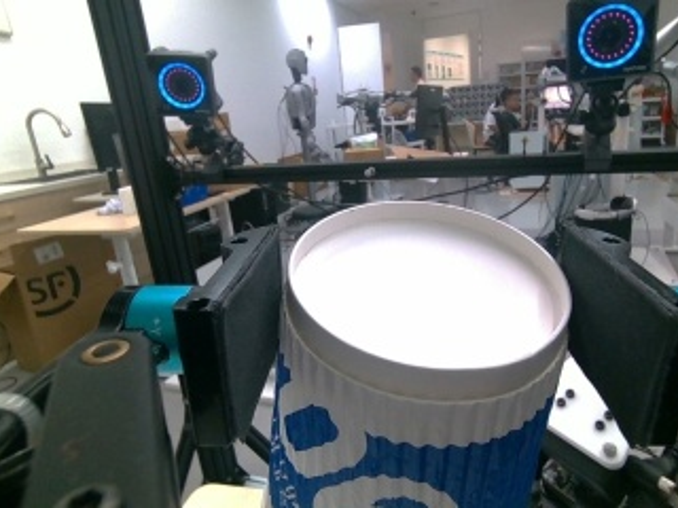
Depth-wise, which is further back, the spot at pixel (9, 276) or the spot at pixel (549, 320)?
spot at pixel (9, 276)
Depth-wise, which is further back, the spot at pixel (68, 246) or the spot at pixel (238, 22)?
spot at pixel (238, 22)
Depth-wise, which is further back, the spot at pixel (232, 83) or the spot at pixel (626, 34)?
spot at pixel (232, 83)
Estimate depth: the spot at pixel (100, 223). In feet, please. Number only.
6.5
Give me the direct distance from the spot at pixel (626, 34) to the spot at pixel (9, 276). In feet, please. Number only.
7.9
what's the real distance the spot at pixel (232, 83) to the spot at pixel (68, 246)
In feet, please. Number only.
8.2
